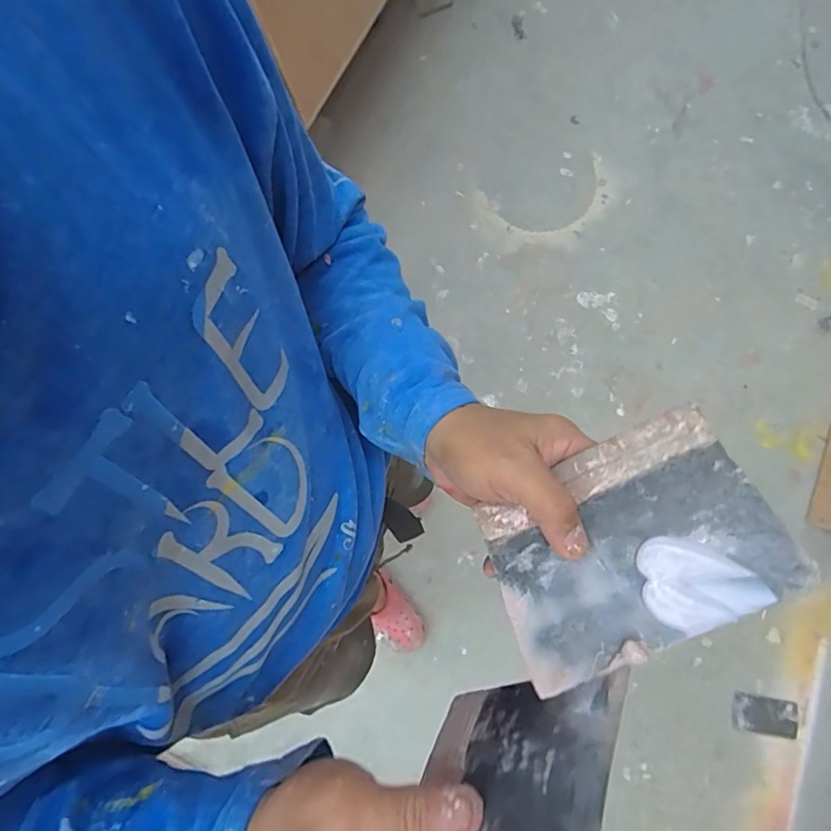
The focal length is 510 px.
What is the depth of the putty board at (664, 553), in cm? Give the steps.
Opposite edges: (512, 630), (776, 514)
Physical size ≈ 14.6 cm
Size in the image = √((776 - 512)² + (630 - 514)²) = 288 px
Distance = focal length · physical size / size in the image = 510 · 14.6 / 288 = 25.9 cm
